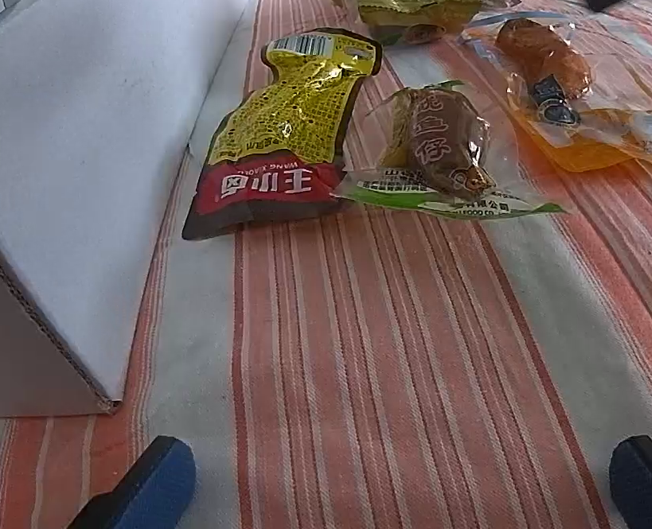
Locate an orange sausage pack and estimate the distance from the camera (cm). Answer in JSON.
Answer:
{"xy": [584, 103], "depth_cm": 22.6}

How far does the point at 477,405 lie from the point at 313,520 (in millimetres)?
61

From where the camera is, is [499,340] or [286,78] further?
[286,78]

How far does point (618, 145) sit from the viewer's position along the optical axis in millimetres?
196

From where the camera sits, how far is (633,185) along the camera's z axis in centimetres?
20.1

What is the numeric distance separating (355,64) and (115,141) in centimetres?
14.2

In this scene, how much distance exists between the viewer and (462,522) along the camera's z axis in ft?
0.385

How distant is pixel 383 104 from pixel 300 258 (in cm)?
9.4

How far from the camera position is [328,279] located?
186mm

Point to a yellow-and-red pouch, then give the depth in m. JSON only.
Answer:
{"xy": [282, 134], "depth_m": 0.209}

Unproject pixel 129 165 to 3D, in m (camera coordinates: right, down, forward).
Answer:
(-0.081, -0.041, 0.188)

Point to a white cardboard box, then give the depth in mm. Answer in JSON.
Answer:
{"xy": [75, 134], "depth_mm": 143}

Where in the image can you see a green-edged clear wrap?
(445, 146)

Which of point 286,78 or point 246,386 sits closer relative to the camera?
point 246,386

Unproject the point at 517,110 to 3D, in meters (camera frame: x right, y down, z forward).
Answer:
(0.093, -0.078, 0.224)

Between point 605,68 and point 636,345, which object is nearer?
point 636,345

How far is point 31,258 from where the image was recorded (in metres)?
0.117

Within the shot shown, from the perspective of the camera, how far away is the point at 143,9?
0.193m

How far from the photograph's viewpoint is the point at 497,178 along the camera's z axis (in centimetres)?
18.7

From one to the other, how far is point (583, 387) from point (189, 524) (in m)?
0.130

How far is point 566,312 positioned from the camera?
0.160 metres
